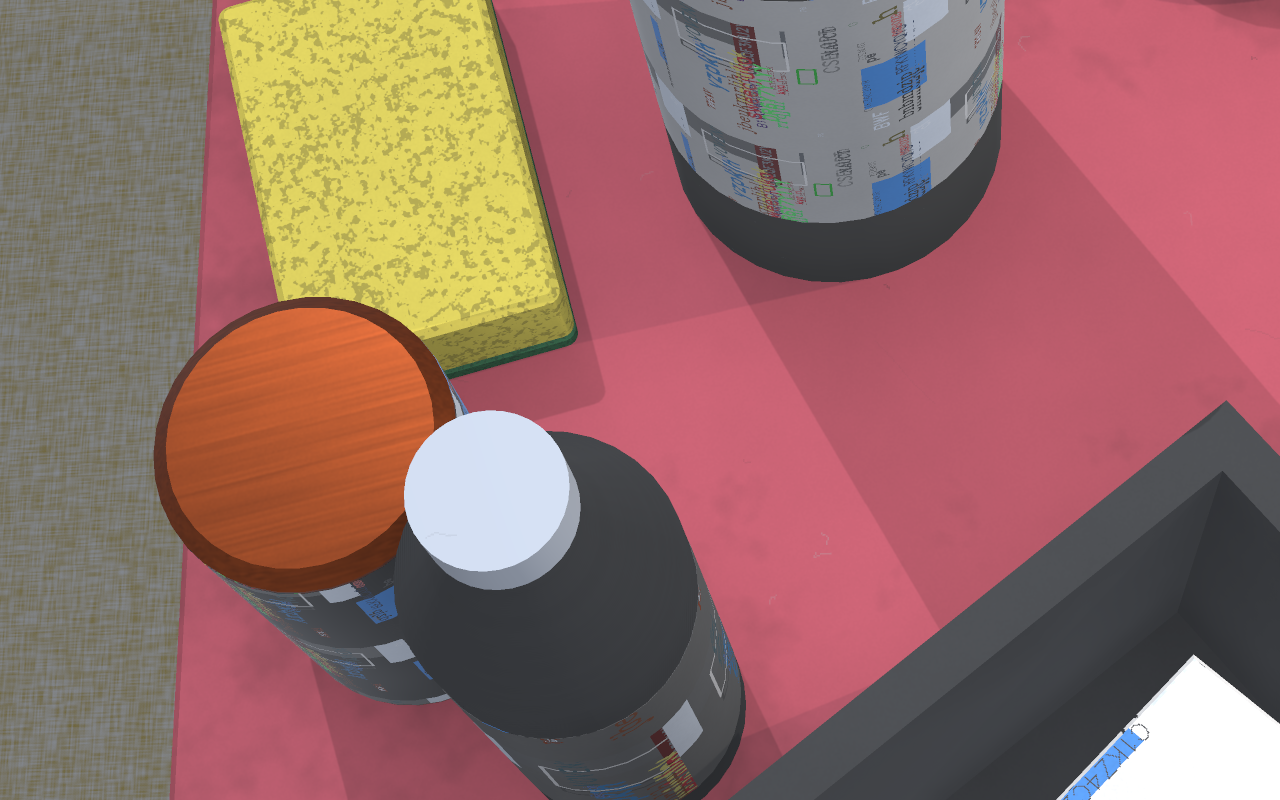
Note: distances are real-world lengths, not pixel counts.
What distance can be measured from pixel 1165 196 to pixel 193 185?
106.2cm

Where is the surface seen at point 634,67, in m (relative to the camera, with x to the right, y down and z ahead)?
(-0.002, -0.091, 0.672)

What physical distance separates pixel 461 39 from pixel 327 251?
2.65 inches

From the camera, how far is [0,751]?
1498 millimetres

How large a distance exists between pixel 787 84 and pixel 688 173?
9.4 cm

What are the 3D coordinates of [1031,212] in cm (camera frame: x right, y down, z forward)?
(10.3, -4.9, 64.3)

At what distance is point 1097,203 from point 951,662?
19.6 centimetres

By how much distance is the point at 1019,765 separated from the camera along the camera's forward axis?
23.39 inches

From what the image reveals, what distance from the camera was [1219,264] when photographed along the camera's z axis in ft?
2.073

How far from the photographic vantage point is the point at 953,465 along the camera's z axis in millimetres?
624

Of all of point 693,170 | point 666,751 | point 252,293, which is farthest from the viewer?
point 252,293

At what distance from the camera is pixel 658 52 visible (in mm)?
560

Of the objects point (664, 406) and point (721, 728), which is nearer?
point (721, 728)

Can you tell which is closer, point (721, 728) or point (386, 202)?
point (721, 728)

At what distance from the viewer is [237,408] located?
0.521 m

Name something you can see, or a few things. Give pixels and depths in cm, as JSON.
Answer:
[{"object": "sponge", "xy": [399, 170], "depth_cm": 63.3}, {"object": "can", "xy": [308, 476], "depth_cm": 51.4}]

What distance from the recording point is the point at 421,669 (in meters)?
0.585

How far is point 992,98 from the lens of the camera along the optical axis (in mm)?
601
